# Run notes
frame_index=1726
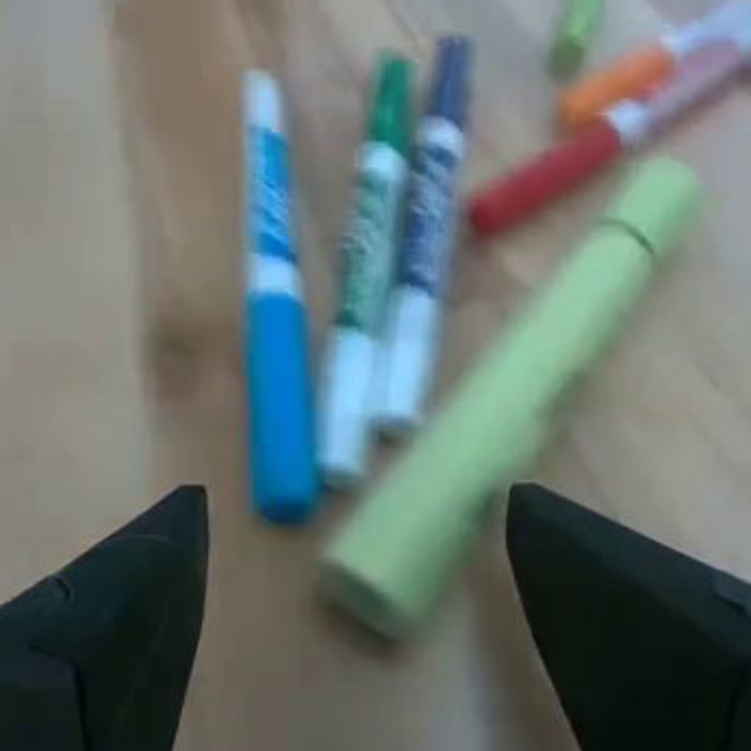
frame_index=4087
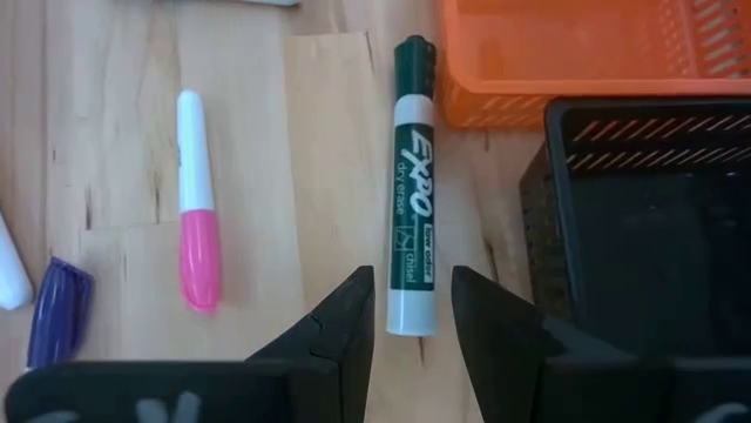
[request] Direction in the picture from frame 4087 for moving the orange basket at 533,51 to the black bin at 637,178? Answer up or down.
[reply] down
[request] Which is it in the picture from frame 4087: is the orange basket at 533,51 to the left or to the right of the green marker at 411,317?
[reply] right
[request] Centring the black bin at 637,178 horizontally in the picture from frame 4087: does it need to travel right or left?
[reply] left
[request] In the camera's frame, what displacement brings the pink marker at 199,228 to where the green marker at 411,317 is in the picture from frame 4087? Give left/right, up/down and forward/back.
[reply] 78mm to the right, 32mm down and 6mm back
